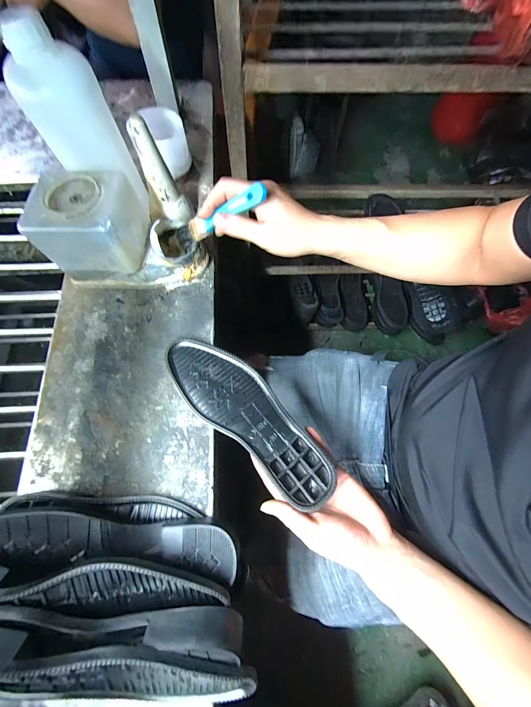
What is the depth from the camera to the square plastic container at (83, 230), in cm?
36.6
